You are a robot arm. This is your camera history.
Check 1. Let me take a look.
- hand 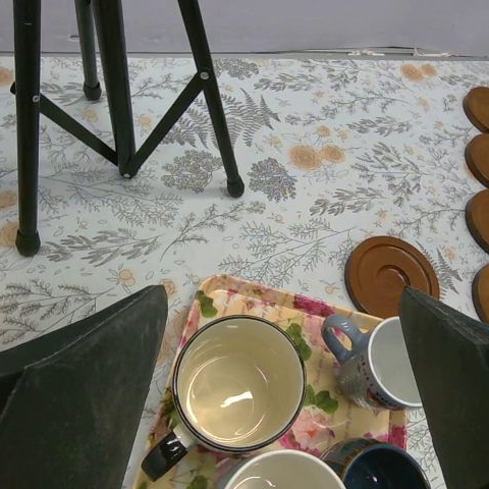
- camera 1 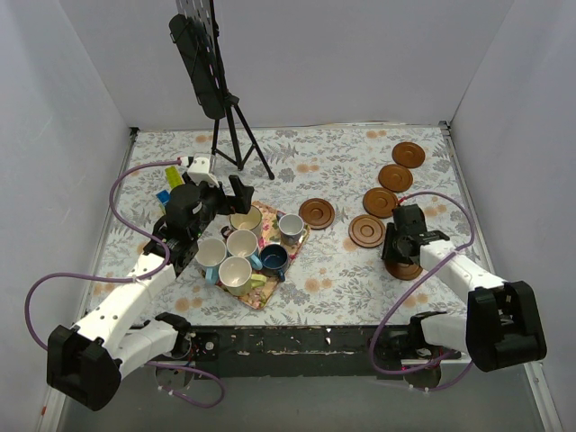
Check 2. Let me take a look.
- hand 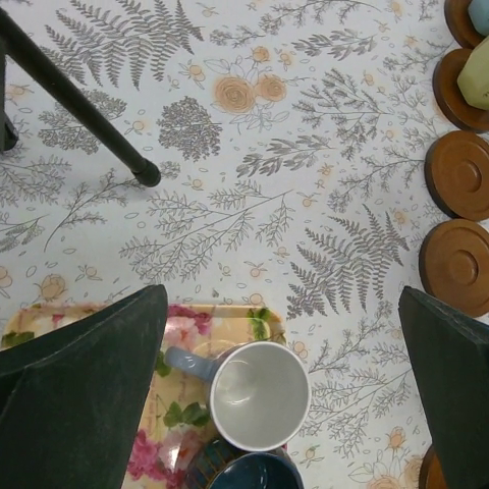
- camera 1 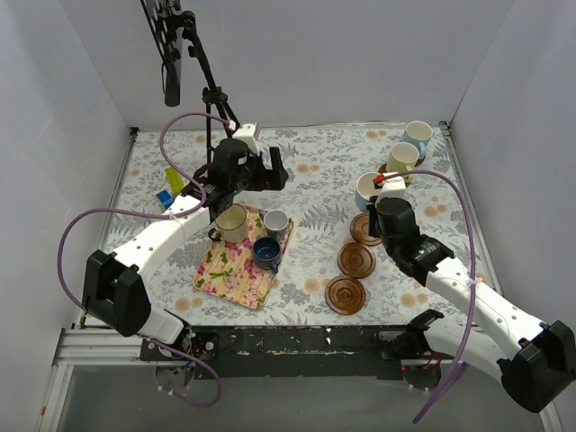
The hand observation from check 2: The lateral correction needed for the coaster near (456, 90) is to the right.
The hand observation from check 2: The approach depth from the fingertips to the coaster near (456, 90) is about thirty-seven centimetres.
